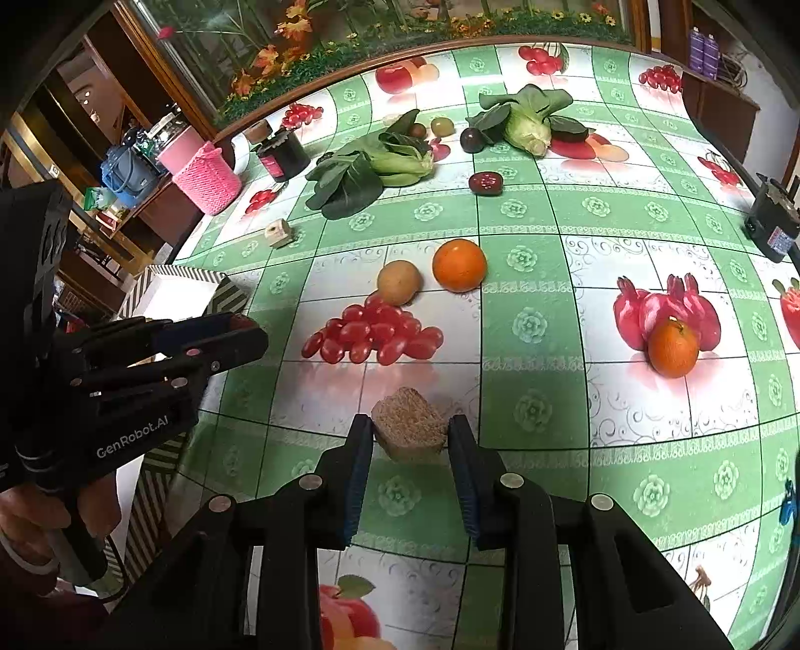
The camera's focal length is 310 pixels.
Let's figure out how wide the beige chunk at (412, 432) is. Approx. 30 millimetres
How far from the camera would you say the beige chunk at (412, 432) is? Approx. 111 millimetres
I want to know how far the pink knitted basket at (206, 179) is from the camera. Approx. 324 millimetres
